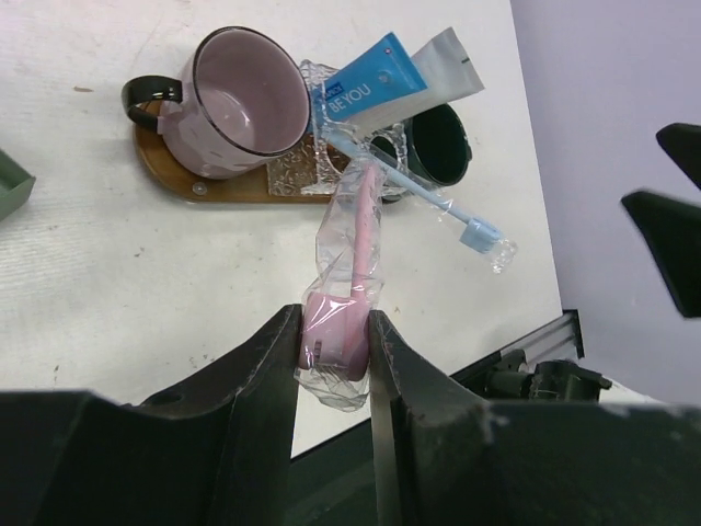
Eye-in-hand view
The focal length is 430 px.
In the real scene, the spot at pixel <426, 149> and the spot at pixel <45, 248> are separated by 36.8 cm, point to point.
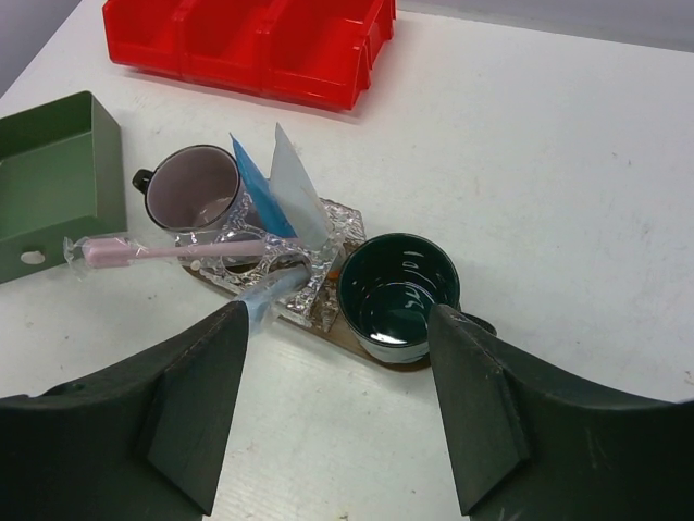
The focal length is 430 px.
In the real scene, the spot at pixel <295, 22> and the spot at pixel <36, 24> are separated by 49.2 cm, point to point.
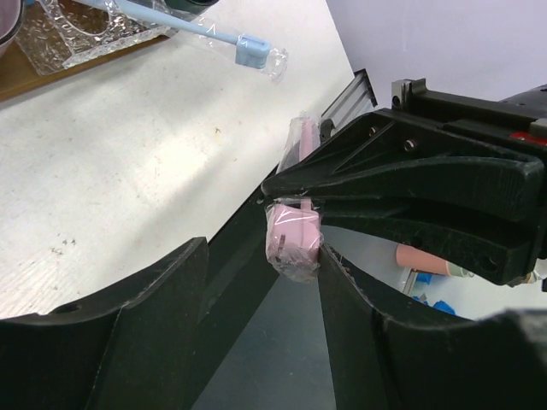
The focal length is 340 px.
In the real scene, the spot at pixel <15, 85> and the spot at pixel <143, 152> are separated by 13.3 cm, point to point.
